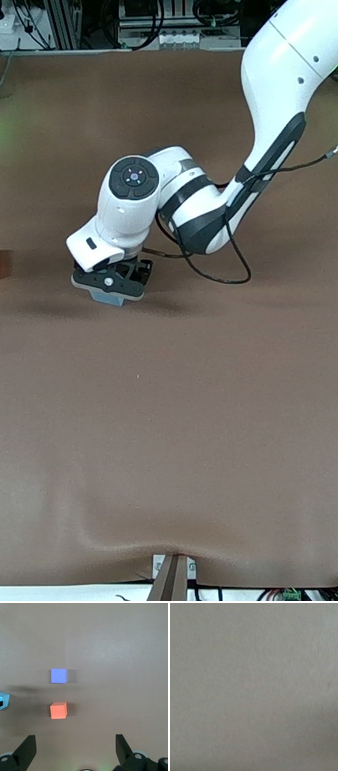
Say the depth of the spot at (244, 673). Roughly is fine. 0.19m.
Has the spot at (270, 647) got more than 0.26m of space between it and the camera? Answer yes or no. No.
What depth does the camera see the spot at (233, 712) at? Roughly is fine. 0.19m.
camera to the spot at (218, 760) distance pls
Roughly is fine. 0.19m.
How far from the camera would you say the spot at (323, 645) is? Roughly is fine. 0.20m.
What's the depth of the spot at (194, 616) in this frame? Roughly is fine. 0.19m.
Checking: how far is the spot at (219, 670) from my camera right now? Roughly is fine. 0.19m.
